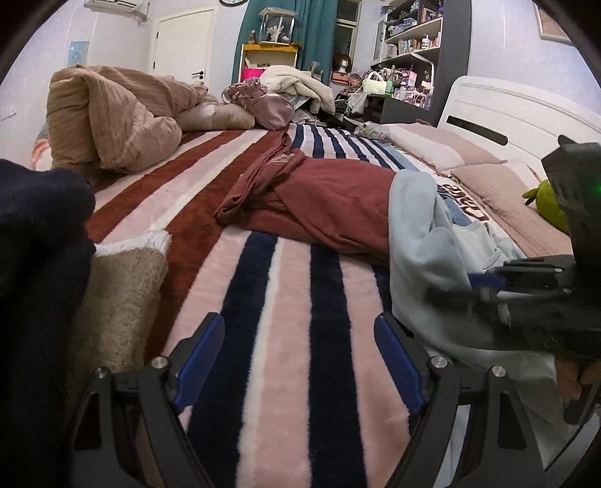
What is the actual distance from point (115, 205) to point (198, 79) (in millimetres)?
3002

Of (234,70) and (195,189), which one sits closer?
(195,189)

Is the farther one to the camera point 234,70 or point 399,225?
point 234,70

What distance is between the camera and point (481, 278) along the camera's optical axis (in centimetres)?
13.0

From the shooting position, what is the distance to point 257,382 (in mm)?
131

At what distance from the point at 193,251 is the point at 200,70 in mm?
3163

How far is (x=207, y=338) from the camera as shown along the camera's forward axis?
0.092m

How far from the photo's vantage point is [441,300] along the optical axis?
145 millimetres

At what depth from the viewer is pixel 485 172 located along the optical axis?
554 millimetres

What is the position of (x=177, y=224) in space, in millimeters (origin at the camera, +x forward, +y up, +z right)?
(254, 37, -151)

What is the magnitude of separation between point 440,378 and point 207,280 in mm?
188

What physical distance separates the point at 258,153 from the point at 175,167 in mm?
219

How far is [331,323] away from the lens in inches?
7.02

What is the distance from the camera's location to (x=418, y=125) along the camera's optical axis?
1.078 m

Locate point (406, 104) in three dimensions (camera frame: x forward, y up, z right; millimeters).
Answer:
(1126, 951, 679)

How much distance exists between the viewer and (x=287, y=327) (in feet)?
0.558

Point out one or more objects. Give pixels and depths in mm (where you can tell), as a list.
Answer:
- striped blanket [293, 300]: 192 mm
- dark navy garment [34, 263]
- light blue garment [421, 248]: 159 mm
- maroon garment [331, 199]: 251 mm
- green plush toy [545, 203]
- white headboard [526, 109]

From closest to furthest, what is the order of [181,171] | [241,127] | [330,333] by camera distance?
[330,333] → [181,171] → [241,127]
